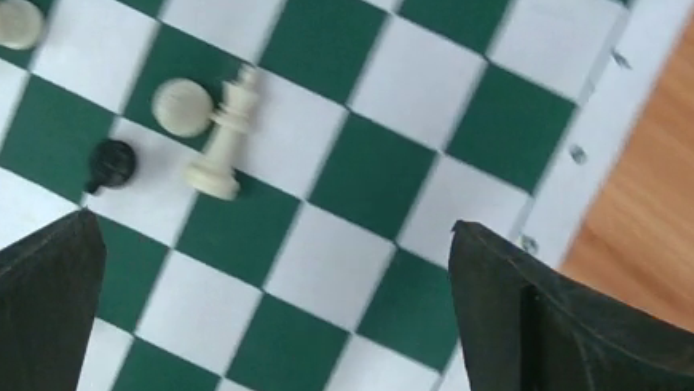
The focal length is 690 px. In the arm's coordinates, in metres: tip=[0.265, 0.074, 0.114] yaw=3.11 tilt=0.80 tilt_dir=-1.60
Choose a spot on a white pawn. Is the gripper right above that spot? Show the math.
White pawn: pixel (10, 21)
Spot straight below the gripper: (290, 177)
Gap right in the image ≈ -0.096 m
Gap up in the image ≈ 0.055 m
Image right, in the arm's axes = (cos(yaw), sin(yaw)) = (cos(3.11), sin(3.11)) = (-1.000, 0.032)
Image up, in the arm's axes = (-sin(yaw), cos(yaw)) = (-0.032, -1.000)
Move = gap right × image right + gap up × image up = -0.096 × (-1.000, 0.032) + 0.055 × (-0.032, -1.000) = (0.094, -0.058) m
Goal = tip + move = (0.265, 0.074) + (0.094, -0.058) = (0.359, 0.016) m
Distance to move = √(0.094² + (-0.058)²) = 0.110 m
Lined up (within 0.02 m)? 0.110 ≥ 0.02, so no
